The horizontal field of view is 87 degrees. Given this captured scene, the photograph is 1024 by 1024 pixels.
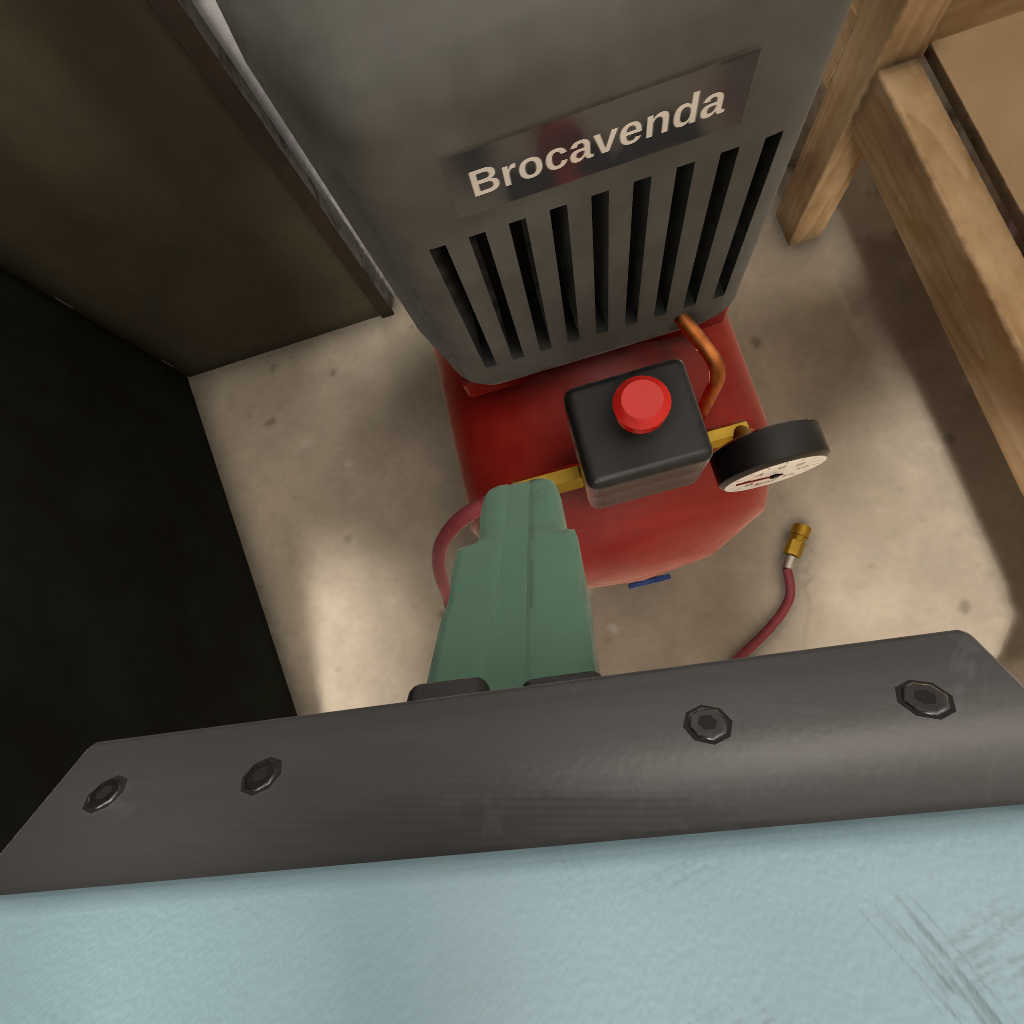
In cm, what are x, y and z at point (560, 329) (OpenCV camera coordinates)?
(3.0, -11.4, 33.8)

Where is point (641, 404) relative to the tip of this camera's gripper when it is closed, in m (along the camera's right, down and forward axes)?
(0.058, -0.052, 0.107)

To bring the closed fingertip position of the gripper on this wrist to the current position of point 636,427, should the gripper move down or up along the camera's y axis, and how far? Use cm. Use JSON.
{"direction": "up", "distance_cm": 4.1}

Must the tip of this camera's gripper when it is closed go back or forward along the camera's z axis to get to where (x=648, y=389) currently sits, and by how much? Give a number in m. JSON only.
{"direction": "forward", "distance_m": 0.108}

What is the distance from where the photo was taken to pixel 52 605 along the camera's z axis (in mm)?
513

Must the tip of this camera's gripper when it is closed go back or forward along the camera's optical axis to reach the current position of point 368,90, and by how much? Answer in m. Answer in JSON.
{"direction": "forward", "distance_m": 0.028}

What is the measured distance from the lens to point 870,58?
1.813ft

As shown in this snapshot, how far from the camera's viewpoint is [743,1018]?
0.036 meters

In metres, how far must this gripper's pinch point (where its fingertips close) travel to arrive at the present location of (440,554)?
0.288

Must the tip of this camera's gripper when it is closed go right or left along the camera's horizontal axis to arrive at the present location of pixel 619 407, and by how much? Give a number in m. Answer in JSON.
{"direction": "right", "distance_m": 0.048}

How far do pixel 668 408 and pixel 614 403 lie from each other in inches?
1.01

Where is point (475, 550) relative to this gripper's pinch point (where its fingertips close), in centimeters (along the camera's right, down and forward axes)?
(-1.2, 0.8, -3.3)

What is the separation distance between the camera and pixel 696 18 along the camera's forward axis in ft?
0.583

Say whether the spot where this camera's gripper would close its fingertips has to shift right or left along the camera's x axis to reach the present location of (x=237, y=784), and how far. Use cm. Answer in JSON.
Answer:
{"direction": "left", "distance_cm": 3.6}

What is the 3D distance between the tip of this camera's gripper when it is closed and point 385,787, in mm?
101

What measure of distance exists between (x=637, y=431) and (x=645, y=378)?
0.026 m

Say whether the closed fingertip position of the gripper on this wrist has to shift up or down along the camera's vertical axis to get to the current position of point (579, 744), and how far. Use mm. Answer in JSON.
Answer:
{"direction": "down", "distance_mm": 24}

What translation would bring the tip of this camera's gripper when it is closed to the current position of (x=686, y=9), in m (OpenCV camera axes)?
(0.052, -0.163, 0.023)

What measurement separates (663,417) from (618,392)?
0.98 inches

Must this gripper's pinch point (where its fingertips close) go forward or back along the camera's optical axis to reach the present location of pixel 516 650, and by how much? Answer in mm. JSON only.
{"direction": "back", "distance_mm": 62}
